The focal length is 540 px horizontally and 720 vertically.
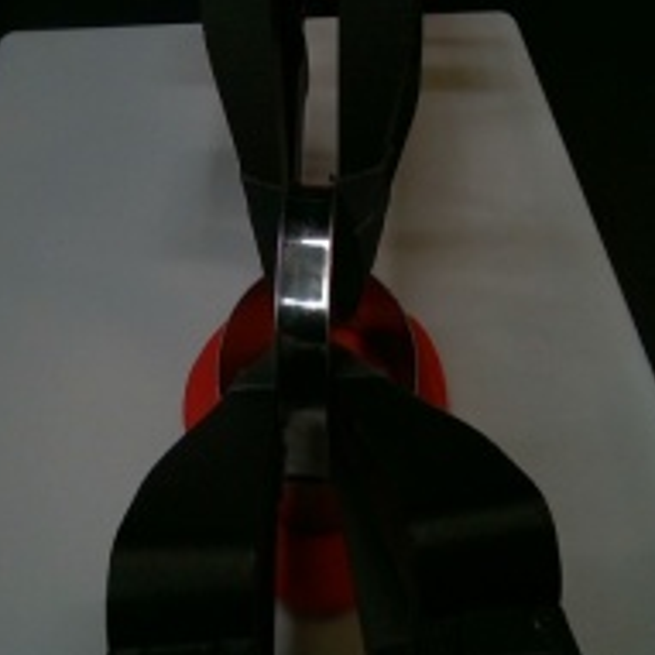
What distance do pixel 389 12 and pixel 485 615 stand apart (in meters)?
0.108

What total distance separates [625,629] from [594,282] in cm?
8.4

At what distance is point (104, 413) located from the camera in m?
0.163

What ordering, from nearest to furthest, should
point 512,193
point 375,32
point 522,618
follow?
point 522,618
point 375,32
point 512,193

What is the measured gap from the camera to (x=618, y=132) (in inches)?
8.64

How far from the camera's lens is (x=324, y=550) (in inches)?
5.34

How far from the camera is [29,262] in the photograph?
18.3 centimetres

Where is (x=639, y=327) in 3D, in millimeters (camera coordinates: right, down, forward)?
(103, 0, 184)

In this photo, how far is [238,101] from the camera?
14.3 cm

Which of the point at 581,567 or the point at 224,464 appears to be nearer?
the point at 224,464

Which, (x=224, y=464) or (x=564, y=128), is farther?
(x=564, y=128)

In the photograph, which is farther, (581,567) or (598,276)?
(598,276)

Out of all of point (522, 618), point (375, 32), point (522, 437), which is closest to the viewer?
point (522, 618)

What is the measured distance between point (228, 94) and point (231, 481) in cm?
8.8

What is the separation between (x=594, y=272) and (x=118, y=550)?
17.4 centimetres

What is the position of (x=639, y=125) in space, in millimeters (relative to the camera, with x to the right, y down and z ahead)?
(126, -61, 222)

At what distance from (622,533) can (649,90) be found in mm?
149

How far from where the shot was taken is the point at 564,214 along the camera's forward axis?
201 millimetres

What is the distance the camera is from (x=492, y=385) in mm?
171

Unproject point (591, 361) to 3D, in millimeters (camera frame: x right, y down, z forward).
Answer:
(84, 8, 178)

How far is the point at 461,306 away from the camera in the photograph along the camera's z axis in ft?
0.595

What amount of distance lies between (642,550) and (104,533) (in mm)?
150

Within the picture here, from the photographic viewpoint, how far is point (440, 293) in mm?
184
